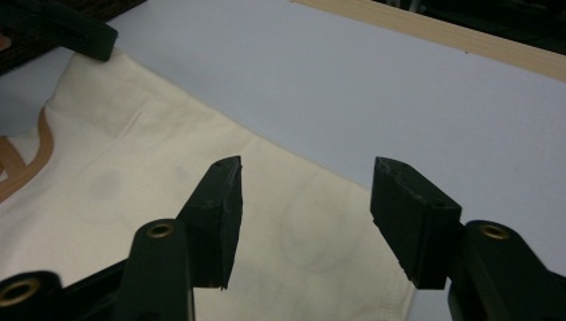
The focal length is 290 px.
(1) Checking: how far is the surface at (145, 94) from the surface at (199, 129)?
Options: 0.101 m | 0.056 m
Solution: 0.056 m
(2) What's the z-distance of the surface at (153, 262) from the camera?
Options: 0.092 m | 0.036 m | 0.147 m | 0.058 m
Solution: 0.058 m
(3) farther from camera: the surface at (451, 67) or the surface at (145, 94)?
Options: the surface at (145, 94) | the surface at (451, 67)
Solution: the surface at (451, 67)
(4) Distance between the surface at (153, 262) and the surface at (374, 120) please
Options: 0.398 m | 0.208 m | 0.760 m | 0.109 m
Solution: 0.208 m
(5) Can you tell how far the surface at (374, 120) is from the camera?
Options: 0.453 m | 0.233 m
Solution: 0.233 m
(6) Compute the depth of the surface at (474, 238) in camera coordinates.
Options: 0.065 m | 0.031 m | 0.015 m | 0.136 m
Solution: 0.065 m
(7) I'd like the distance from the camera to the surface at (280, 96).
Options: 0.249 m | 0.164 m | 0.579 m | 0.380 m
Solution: 0.249 m
